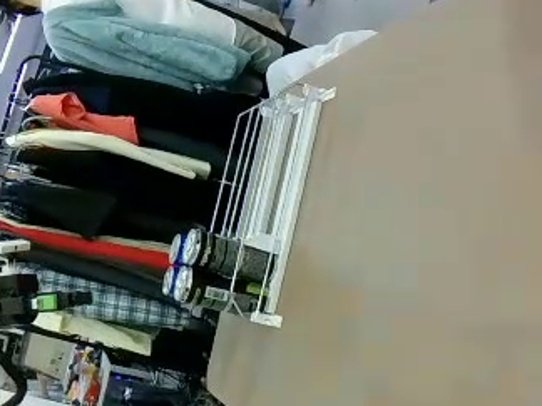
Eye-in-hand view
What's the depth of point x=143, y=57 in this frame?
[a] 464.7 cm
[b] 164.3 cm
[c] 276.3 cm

[b]

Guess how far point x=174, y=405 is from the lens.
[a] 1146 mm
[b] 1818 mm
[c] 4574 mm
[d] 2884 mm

[d]

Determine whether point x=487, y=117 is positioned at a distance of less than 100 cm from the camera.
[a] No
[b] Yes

[b]

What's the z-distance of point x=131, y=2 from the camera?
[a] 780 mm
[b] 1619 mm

[b]

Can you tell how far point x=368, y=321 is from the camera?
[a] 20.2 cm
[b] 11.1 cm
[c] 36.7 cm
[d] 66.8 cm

[d]

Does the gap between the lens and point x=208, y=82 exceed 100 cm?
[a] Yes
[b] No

[a]

